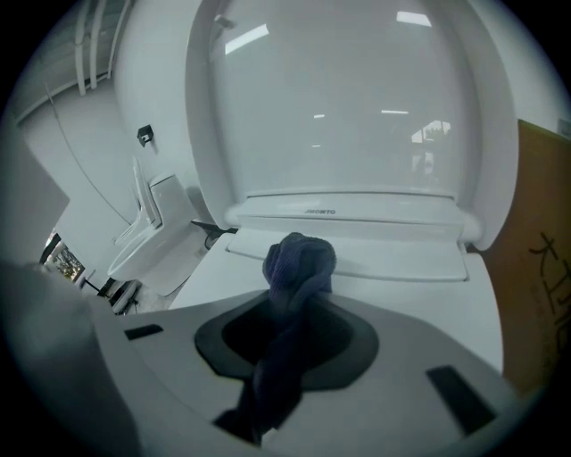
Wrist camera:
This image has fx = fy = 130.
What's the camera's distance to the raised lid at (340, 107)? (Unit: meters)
0.118

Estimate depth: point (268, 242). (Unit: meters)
0.188

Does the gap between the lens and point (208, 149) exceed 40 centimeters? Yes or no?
no

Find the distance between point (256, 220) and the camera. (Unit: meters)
0.198

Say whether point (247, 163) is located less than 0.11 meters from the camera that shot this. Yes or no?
no

